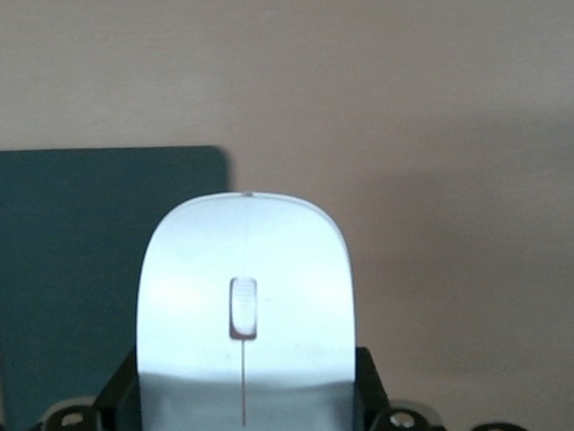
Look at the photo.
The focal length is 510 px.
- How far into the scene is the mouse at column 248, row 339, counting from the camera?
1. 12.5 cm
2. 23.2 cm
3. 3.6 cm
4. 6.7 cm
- 1. 12.5 cm
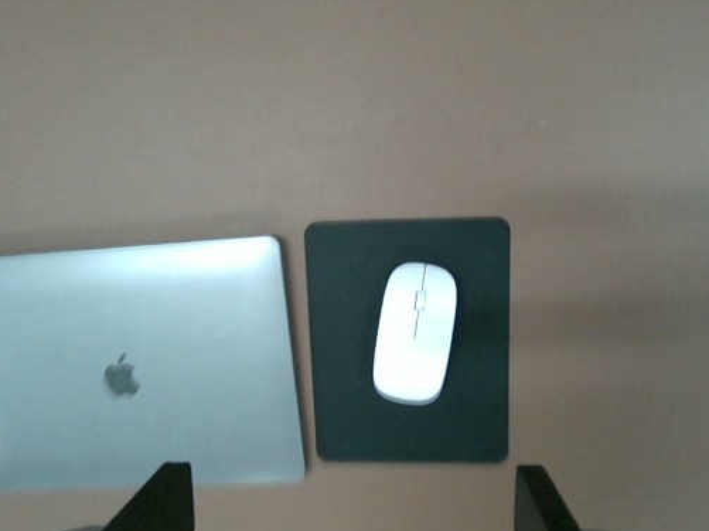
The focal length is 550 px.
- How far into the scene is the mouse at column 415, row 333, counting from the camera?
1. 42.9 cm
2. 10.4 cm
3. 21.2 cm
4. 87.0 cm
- 1. 42.9 cm
